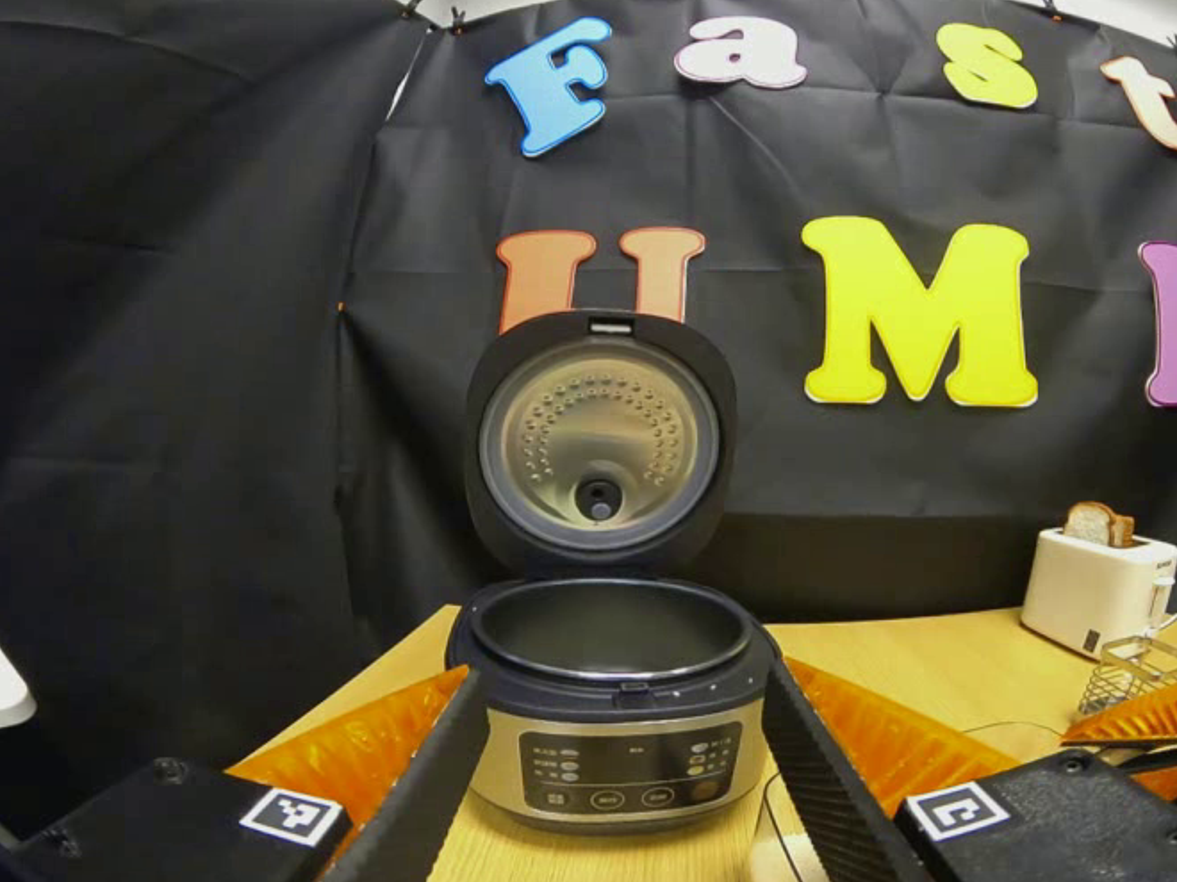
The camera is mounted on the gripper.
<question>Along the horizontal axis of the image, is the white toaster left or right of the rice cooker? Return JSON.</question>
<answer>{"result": "right"}</answer>
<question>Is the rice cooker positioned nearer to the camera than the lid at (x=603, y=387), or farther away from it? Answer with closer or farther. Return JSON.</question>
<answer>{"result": "closer"}</answer>
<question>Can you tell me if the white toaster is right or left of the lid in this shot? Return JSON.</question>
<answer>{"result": "right"}</answer>
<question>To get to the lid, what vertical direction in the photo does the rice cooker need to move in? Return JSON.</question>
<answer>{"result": "up"}</answer>
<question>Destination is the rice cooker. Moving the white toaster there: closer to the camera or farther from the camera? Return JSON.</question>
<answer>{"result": "closer"}</answer>
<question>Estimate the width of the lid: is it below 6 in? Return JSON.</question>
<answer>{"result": false}</answer>
